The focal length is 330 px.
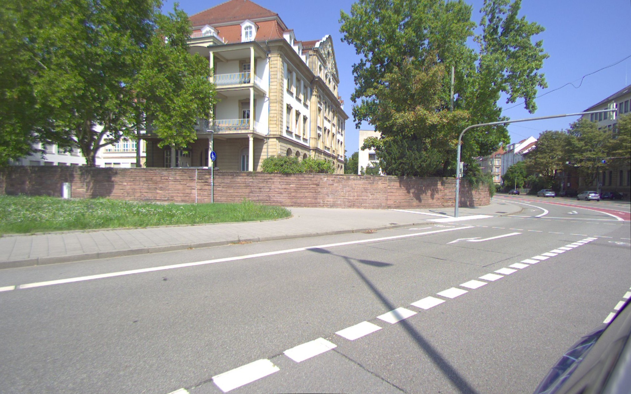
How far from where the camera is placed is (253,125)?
31174 millimetres

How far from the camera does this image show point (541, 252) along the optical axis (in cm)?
793

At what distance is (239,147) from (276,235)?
26.2 meters

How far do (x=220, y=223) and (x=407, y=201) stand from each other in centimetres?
1560

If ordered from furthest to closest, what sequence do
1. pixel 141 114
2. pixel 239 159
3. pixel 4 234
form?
pixel 239 159
pixel 141 114
pixel 4 234

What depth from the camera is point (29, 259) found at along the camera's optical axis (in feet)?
20.8

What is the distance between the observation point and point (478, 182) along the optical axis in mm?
28386

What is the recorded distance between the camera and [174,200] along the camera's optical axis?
18199mm

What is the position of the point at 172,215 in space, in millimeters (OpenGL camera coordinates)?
(-5073, -770, -11950)

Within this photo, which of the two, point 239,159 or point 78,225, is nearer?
point 78,225

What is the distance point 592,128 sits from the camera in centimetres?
6237

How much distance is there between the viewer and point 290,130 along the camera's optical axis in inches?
1431

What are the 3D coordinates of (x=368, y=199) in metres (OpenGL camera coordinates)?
(3.99, -0.39, -22.55)

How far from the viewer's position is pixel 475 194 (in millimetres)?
28554

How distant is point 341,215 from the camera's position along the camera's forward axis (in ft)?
54.3

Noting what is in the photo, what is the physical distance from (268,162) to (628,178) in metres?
74.4

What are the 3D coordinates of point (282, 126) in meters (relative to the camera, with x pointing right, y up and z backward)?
(-3.00, 6.73, -34.21)

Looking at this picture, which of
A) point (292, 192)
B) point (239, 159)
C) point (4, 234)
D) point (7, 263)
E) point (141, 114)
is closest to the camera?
point (7, 263)

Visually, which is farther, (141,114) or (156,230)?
(141,114)

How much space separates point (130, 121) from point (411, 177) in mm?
20279

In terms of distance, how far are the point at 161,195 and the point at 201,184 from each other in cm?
306

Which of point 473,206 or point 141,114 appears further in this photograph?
point 473,206

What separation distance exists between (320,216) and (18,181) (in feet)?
86.9
